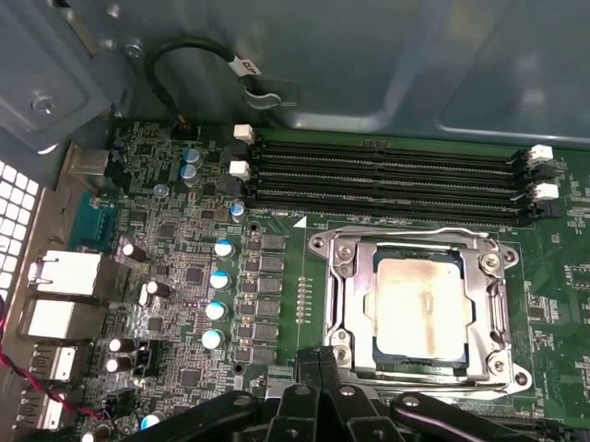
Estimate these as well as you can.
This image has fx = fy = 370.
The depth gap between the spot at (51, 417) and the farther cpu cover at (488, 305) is two centimetres.
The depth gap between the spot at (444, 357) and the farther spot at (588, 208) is three centimetres.
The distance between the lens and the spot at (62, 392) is fourteen centimetres.
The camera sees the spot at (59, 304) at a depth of fourteen centimetres.
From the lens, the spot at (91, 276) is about fifteen centimetres away.
